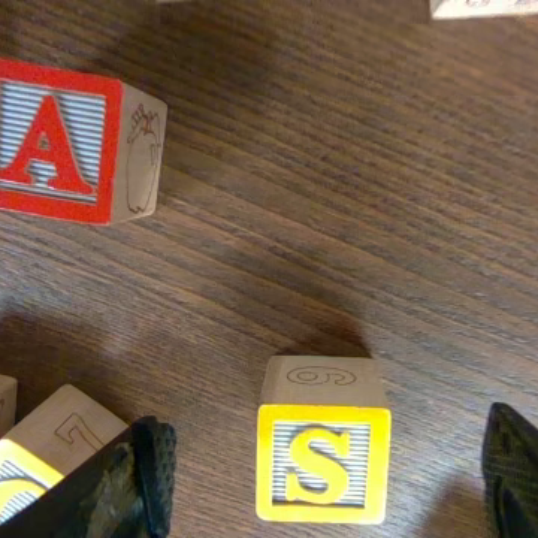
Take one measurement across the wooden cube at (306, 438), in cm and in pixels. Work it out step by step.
Real span ≈ 3.1 cm
Edge pixels: (257, 437), (388, 442)
Apparent span = √((388 - 257)² + (442 - 437)²) = 131 px
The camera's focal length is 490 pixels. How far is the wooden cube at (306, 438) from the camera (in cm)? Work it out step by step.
Distance = focal length · real span / apparent span = 490 · 3.1 / 131 = 11.6 cm
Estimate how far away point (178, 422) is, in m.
0.147
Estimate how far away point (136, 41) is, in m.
0.127
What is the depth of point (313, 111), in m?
0.130
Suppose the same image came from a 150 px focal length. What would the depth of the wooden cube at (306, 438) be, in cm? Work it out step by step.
Distance = focal length · real span / apparent span = 150 · 3.1 / 131 = 3.5 cm
